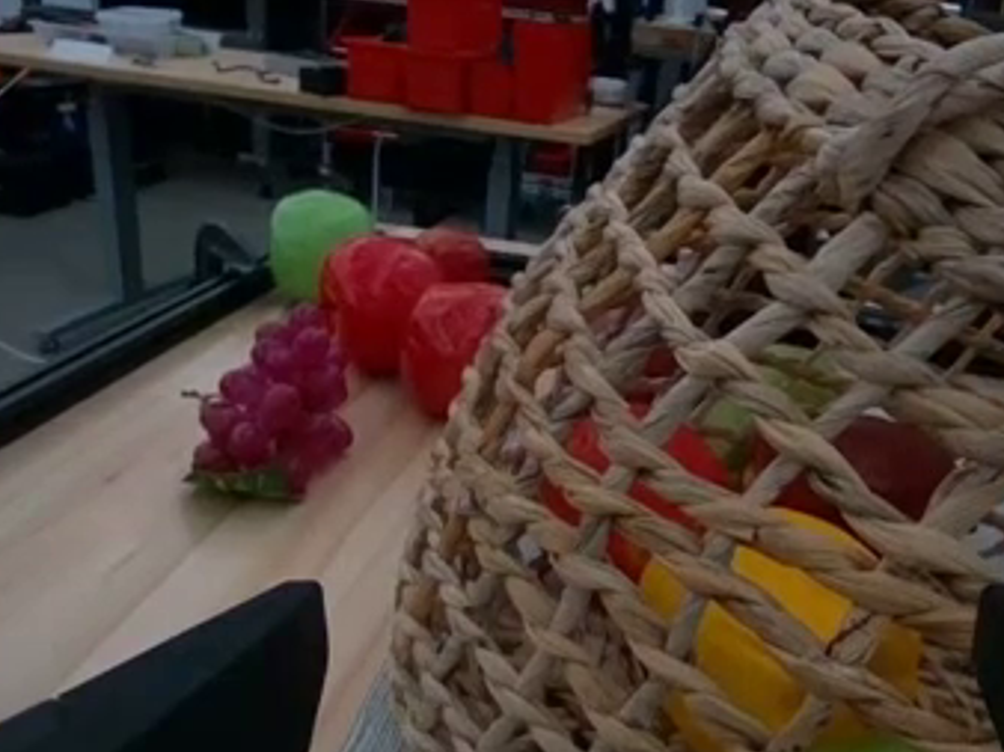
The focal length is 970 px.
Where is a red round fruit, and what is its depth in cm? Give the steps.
Location: (458, 310)
Edge pixels: (413, 391), (474, 283)
Size in pixels = √((474 − 413)² + (391 − 283)²) = 124 px
Actual size ≈ 7.0 cm
Depth = focal length × actual size ÷ size in pixels = 970 × 7.0 ÷ 124 = 54.8 cm
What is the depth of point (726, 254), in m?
0.165
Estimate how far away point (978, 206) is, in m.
0.142
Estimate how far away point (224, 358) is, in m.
0.597
